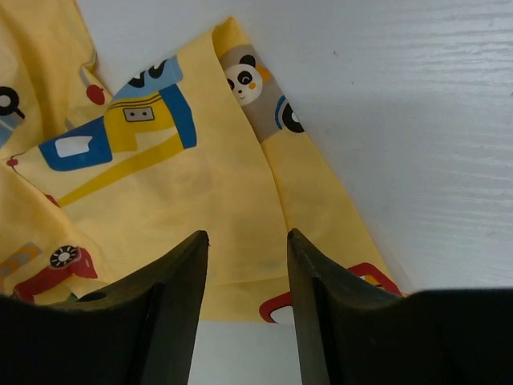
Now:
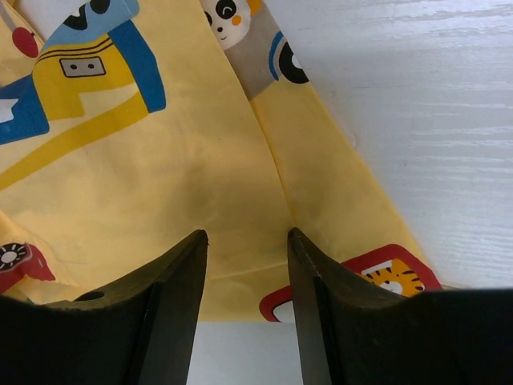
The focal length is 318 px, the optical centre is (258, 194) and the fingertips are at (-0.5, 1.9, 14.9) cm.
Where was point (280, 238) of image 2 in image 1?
[279, 253]
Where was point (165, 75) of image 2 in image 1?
[197, 122]
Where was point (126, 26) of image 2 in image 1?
[172, 87]
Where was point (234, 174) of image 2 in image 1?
[247, 198]
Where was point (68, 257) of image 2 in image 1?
[112, 258]
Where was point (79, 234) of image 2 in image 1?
[123, 239]
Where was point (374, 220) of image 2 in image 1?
[352, 242]
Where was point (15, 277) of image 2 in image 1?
[65, 275]
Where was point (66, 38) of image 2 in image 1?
[129, 94]
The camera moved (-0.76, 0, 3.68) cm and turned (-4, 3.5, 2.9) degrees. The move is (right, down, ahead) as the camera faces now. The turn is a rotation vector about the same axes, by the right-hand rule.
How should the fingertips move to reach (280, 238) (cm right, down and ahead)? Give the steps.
Match in image 1: (279, 253)
Lens distortion: small
With the camera's turn undone = (279, 253) rotated by (4, -3.5, -2.9) degrees = (262, 230)
Parallax in x = 262 - 280 = -18 px
Pixels from centre = 262 - 258 = 4 px
Depth = (focal length · move right - pixels from centre · move ahead) / parallax = (318 · (-0.76) - 4 · 3.68) / (-18) = (-241.68 - 14.72) / (-18) = -256.4 / (-18) = 14.2 cm
Right of the camera = (x - centre x) · depth / focal length = (280 - 258) · 14.2 / 318 = 1.0 cm
Down from the camera = (y - centre y) · depth / focal length = (238 - 194) · 14.2 / 318 = 2.0 cm
From the fingertips = (right, down, depth) - fingertips = (1.0, 2.0, 14.2) - (-0.5, 1.9, 14.9) = (1.5, 0.1, -0.7) cm
Would the fingertips close on that exact spot? yes
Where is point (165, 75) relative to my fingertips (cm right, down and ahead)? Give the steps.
Match in image 1: (197, 122)
Lens distortion: small
With the camera's turn undone = (197, 122) rotated by (4, -3.5, -2.9) degrees = (171, 101)
Parallax in y = 101 - 75 = 26 px
Pixels from centre = 101 - 194 = -93 px
Depth = (focal length · move down - pixels from centre · move ahead) / parallax = (318 · 0 - (-93) · 3.68) / 26 = (0 - (-342.24)) / 26 = 342.24 / 26 = 13.2 cm
Right of the camera = (x - centre x) · depth / focal length = (165 - 258) · 13.2 / 318 = -3.9 cm
Down from the camera = (y - centre y) · depth / focal length = (75 - 194) · 13.2 / 318 = -4.9 cm
From the fingertips = (right, down, depth) - fingertips = (-3.9, -4.9, 13.2) - (-0.5, 1.9, 14.9) = (-3.4, -6.8, -1.7) cm
Would the fingertips close on that exact spot? no
